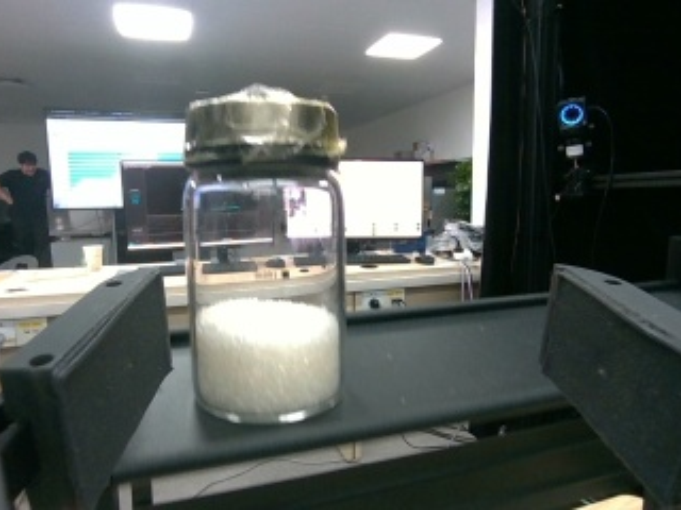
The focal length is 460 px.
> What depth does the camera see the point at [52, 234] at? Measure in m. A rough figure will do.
3.5 metres
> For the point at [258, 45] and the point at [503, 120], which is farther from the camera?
The point at [258, 45]
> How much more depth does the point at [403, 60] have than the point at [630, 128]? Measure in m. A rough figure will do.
2.8 metres
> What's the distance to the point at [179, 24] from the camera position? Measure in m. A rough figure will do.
3.0 metres
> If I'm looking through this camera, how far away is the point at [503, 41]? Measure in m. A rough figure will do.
1.3 metres
